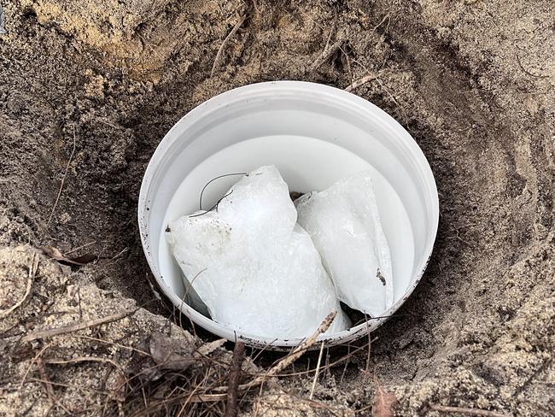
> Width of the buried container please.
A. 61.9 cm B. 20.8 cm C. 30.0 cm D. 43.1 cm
C. 30.0 cm
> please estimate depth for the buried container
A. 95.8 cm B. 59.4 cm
A. 95.8 cm
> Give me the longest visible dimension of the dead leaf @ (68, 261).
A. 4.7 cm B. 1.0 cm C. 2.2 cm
A. 4.7 cm
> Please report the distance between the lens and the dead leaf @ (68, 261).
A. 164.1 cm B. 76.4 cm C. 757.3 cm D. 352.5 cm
B. 76.4 cm
